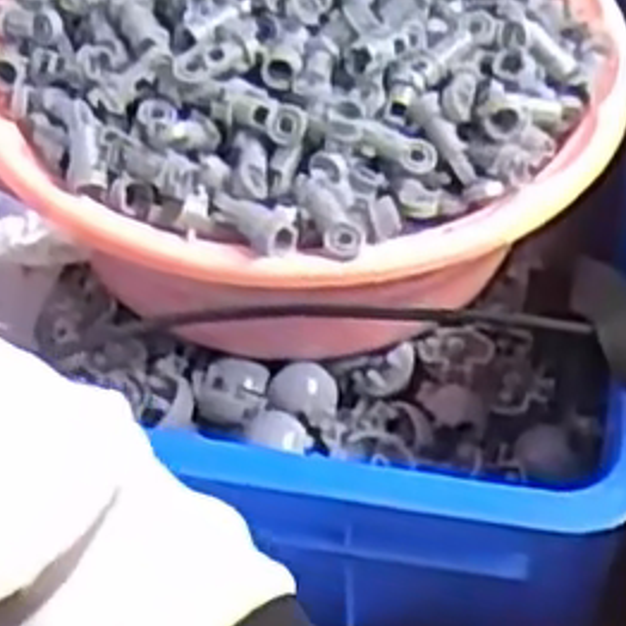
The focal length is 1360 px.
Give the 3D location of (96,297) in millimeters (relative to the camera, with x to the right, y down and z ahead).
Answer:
(-121, -9, 760)

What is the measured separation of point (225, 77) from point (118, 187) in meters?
0.08

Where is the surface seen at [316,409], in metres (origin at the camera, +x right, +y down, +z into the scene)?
(0.002, 0.049, 0.691)

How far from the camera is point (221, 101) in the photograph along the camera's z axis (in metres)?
0.66

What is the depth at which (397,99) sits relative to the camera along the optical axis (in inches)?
26.26

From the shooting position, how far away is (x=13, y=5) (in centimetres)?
76.2

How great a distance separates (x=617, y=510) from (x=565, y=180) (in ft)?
0.58

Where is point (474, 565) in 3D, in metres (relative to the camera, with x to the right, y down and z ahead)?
(0.068, 0.106, 0.577)

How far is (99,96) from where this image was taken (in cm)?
68.3

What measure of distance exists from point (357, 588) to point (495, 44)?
27.6 cm

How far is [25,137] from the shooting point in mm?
684

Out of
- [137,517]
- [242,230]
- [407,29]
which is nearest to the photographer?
[137,517]

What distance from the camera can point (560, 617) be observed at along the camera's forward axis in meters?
0.59

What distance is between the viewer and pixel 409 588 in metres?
0.60

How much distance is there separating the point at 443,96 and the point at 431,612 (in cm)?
24.3

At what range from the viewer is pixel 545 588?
58.0cm

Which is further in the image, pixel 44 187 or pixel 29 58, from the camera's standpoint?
pixel 29 58

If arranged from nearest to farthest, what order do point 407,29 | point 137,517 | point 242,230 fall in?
point 137,517
point 242,230
point 407,29

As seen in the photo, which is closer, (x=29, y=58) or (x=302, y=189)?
(x=302, y=189)

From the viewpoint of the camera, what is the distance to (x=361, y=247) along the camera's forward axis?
1.975ft

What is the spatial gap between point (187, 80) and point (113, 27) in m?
0.07

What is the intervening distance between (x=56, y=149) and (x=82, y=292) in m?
0.12
